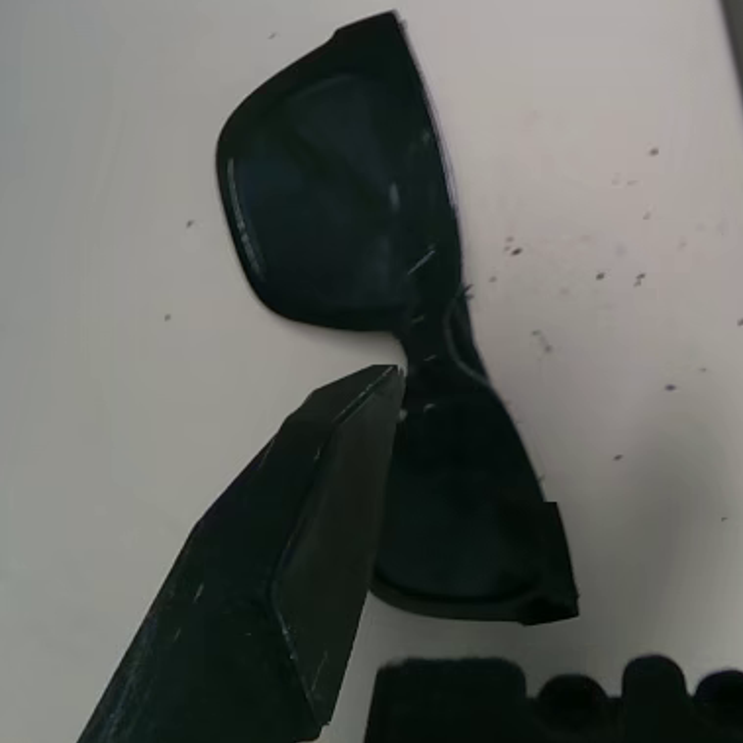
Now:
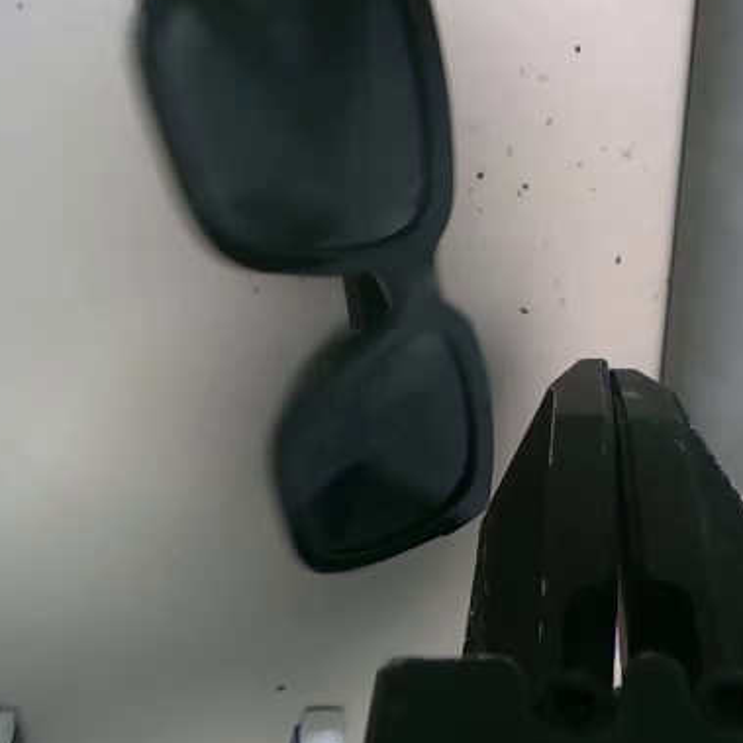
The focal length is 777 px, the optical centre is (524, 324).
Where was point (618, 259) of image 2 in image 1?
[742, 321]
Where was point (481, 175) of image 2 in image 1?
[601, 276]
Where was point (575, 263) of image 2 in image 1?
[704, 333]
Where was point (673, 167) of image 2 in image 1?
out of view
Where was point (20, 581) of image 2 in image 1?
hidden
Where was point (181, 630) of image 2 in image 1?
out of view
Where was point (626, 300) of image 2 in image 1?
out of view
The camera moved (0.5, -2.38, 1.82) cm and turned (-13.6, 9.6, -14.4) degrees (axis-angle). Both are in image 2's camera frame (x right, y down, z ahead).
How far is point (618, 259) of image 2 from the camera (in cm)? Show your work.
In image 1: (742, 321)
Lens distortion: small
Without the rotation = (742, 321) rotated by (13.6, -9.6, 14.4) degrees = (628, 176)
Disparity in y = 176 − 259 = -83 px
Pixels from centre = 176 − 324 = -148 px
Depth = (focal length × move down − pixels from centre × move ahead) ÷ disparity = (777 × (-2.38) − (-148) × 1.82) ÷ (-83) = (-1849.26 − (-269.36)) ÷ (-83) = -1579.9 ÷ (-83) = 19.0 cm
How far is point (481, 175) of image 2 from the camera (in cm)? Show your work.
In image 1: (601, 276)
Lens distortion: small
Without the rotation = (601, 276) rotated by (13.6, -9.6, 14.4) degrees = (505, 92)
Disparity in y = 92 − 175 = -83 px
Pixels from centre = 92 − 324 = -232 px
Depth = (focal length × move down − pixels from centre × move ahead) ÷ disparity = (777 × (-2.38) − (-232) × 1.82) ÷ (-83) = (-1849.26 − (-422.24)) ÷ (-83) = -1427.02 ÷ (-83) = 17.2 cm
